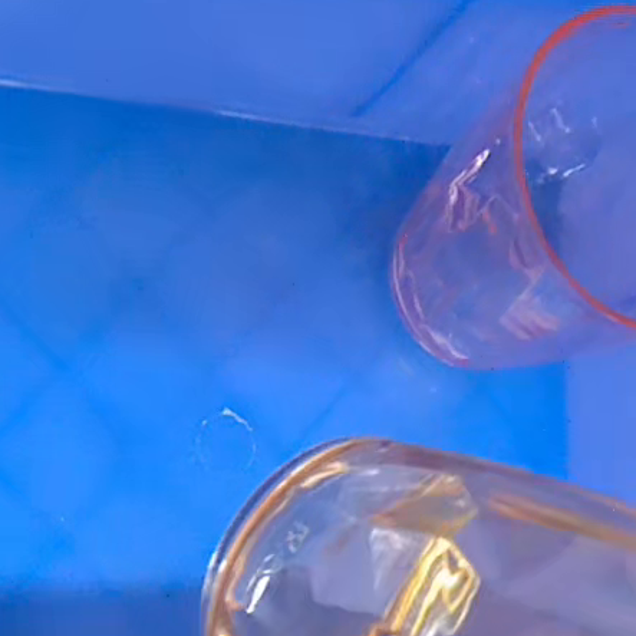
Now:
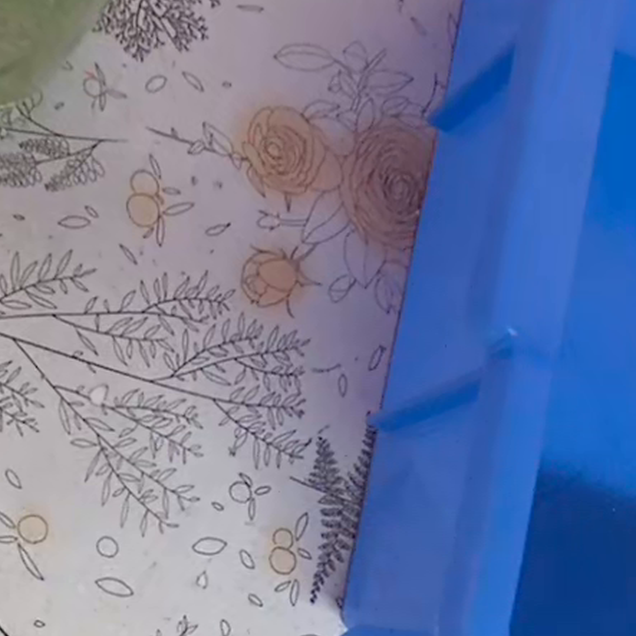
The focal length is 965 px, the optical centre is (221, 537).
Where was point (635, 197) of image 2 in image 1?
out of view
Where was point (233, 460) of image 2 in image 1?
out of view
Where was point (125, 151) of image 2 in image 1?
out of view
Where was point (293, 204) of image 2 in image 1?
out of view
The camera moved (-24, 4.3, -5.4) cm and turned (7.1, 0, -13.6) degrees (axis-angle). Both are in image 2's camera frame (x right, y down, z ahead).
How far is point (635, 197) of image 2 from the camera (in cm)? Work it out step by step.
Match in image 1: out of view, so can't triangulate
Depth ~ 34.9 cm
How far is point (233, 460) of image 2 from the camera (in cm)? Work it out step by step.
Match in image 1: out of view, so can't triangulate
Depth ~ 30.2 cm
